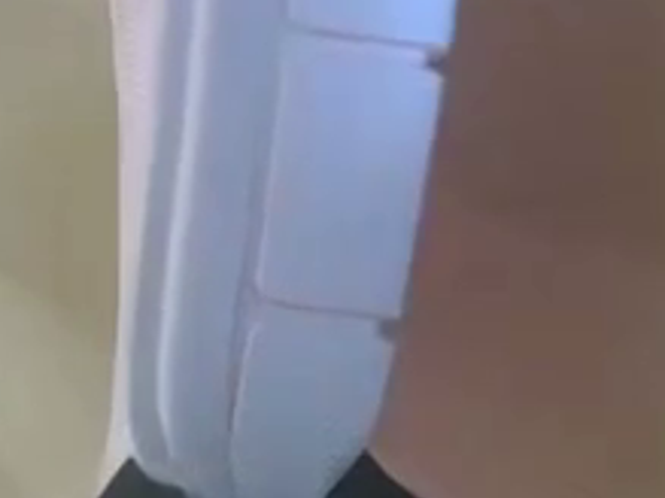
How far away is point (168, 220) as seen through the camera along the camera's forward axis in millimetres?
85

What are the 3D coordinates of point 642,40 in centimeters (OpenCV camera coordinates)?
(3.4, -2.3, 12.0)

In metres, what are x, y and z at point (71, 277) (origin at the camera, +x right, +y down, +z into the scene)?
(-0.057, 0.006, 0.209)

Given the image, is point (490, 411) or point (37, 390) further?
point (37, 390)

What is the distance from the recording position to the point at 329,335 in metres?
0.086

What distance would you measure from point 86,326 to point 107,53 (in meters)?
0.057

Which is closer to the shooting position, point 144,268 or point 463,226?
point 144,268

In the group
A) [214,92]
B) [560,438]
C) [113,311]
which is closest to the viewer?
[214,92]

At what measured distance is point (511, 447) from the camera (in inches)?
5.11

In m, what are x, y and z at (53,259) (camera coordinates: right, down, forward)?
(-0.062, 0.002, 0.215)

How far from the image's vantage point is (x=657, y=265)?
0.386ft

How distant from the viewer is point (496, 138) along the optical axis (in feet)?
0.438

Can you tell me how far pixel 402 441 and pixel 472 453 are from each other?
1.2 centimetres

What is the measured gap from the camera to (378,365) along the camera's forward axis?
8.7 centimetres

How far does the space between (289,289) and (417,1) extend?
0.025m

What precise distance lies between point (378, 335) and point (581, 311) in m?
0.045

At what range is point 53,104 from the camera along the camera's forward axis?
21.7 cm

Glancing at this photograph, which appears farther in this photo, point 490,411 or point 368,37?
point 490,411

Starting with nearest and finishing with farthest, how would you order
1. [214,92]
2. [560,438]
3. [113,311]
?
1. [214,92]
2. [560,438]
3. [113,311]

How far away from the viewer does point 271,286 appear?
85 millimetres

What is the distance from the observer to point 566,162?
12.6 cm

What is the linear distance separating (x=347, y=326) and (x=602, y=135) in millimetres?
51
